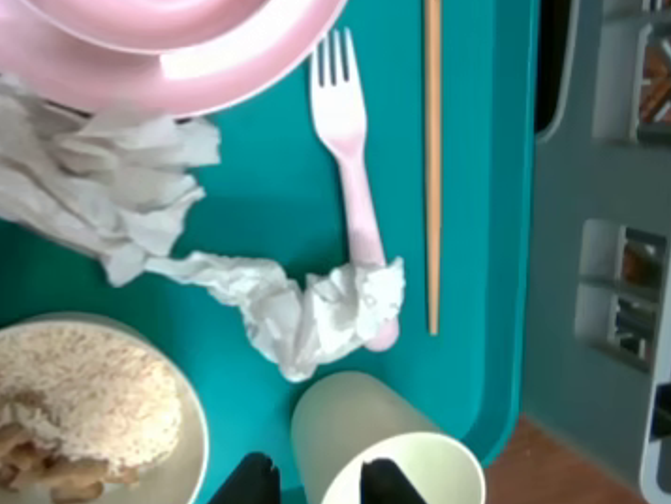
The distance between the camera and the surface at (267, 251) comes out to 297 millimetres.
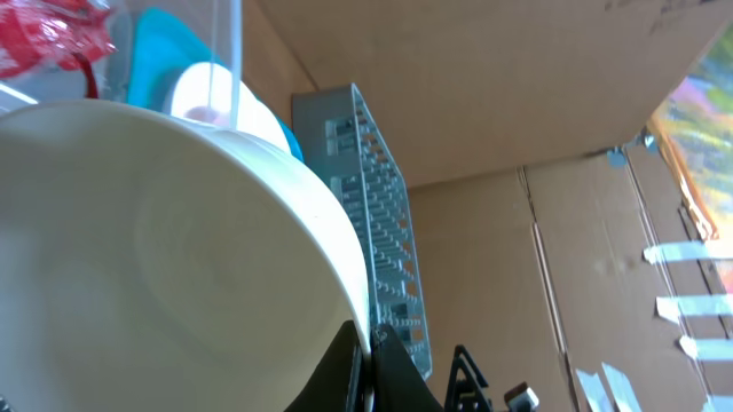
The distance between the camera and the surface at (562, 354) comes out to 1015 millimetres.
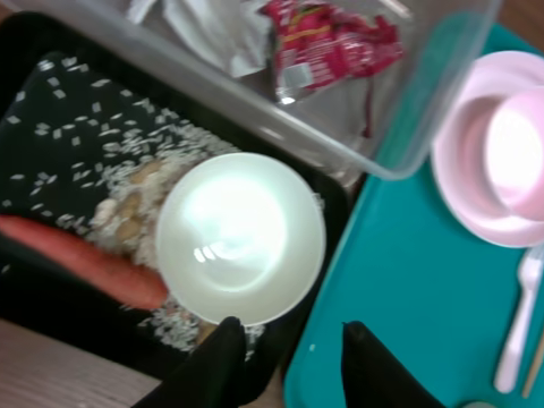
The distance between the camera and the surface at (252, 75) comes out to 279 millimetres.
